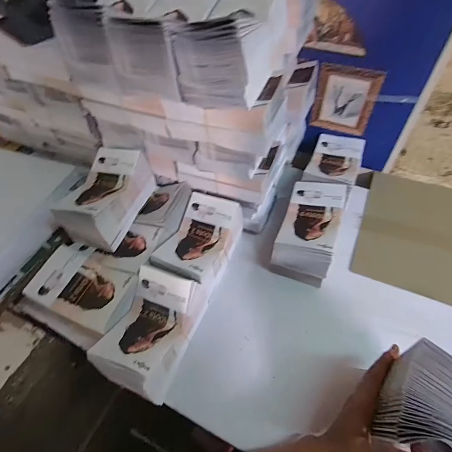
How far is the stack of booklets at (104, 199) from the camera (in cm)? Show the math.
Opposite edges: (143, 154), (74, 241)
Physical size ≈ 21.5 cm
Size in pixels = √((143 − 74)² + (241 − 154)²) = 111 px
Focal length ≈ 300 px
Distance from the camera = focal length × physical size / size in pixels = 300 × 21.5 / 111 = 58.1 cm
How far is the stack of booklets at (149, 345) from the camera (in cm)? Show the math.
Opposite edges: (208, 287), (154, 403)
Physical size ≈ 20.7 cm
Size in pixels = √((208 − 154)² + (403 − 287)²) = 128 px
Distance from the camera = focal length × physical size / size in pixels = 300 × 20.7 / 128 = 48.5 cm
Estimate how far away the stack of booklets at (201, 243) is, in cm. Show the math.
Opposite edges: (228, 199), (178, 275)
Physical size ≈ 17.4 cm
Size in pixels = √((228 − 178)² + (275 − 199)²) = 91 px
Distance from the camera = focal length × physical size / size in pixels = 300 × 17.4 / 91 = 57.4 cm
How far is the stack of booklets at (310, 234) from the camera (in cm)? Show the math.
Opposite edges: (323, 182), (297, 279)
Physical size ≈ 19.6 cm
Size in pixels = √((323 − 297)² + (279 − 182)²) = 100 px
Distance from the camera = focal length × physical size / size in pixels = 300 × 19.6 / 100 = 58.8 cm
